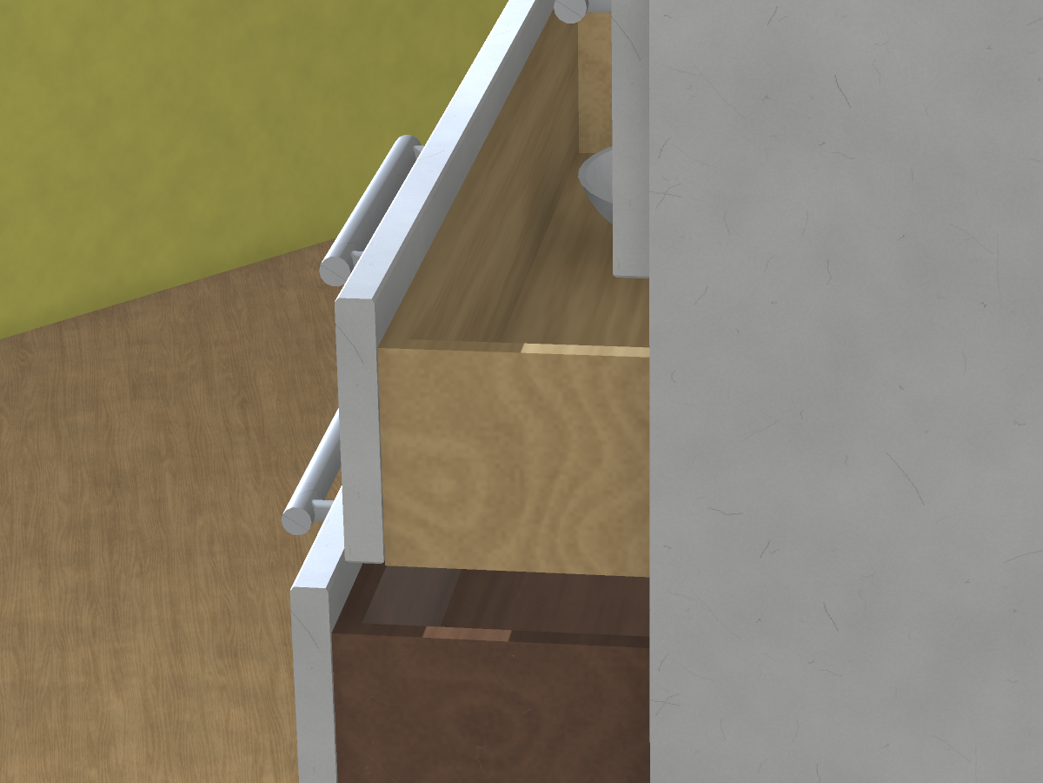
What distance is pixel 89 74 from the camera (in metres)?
4.171

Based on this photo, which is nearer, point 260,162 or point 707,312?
point 707,312

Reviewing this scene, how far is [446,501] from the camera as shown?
924mm

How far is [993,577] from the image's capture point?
89.6cm

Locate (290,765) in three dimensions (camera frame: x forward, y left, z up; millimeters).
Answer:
(3034, 228, -369)

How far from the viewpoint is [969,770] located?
3.018ft

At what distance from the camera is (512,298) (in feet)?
3.715

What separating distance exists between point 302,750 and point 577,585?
0.201 metres

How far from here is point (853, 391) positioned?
881 mm

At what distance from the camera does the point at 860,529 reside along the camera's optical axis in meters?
0.896

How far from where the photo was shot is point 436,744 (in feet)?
3.132

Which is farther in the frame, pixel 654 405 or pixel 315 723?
pixel 315 723

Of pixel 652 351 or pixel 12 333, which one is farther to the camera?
pixel 12 333

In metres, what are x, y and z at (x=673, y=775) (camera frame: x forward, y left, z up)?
(0.935, -0.046, -0.117)

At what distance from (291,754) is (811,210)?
225.1 cm

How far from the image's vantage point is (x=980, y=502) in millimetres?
888

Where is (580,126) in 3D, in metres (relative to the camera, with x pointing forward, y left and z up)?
(1.316, -0.025, 0.114)

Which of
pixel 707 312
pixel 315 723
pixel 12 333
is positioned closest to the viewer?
pixel 707 312

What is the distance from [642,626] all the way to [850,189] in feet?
0.933

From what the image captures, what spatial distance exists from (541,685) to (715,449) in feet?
0.332

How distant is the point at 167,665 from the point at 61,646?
5.08 inches

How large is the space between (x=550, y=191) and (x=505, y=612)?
198 millimetres

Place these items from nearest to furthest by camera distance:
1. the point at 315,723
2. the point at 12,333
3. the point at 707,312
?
the point at 707,312
the point at 315,723
the point at 12,333
